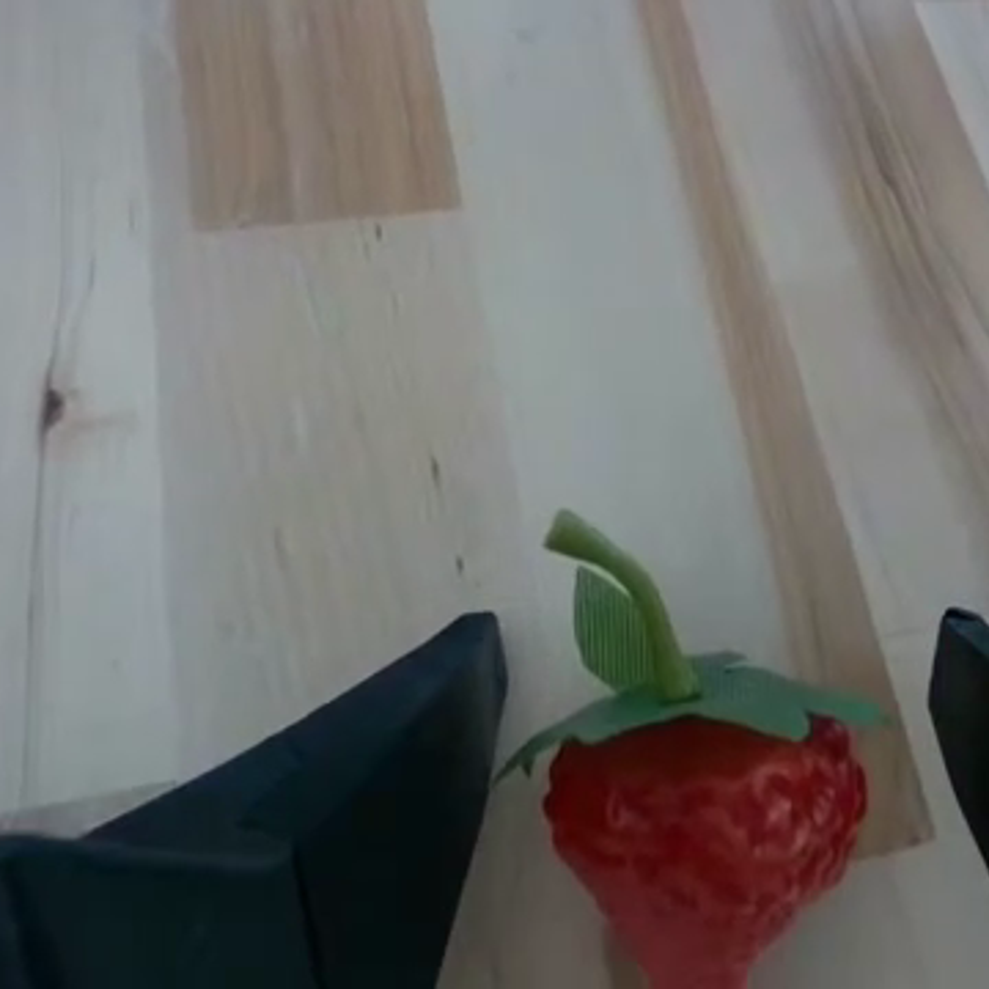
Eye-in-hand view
Give the two-axis move, ignoring depth, that centers the gripper on the red toy strawberry. Give it in mm.
left: 1; down: 7
Checking: how far is the red toy strawberry from my camera right now? Give it in mm. Number only.
94
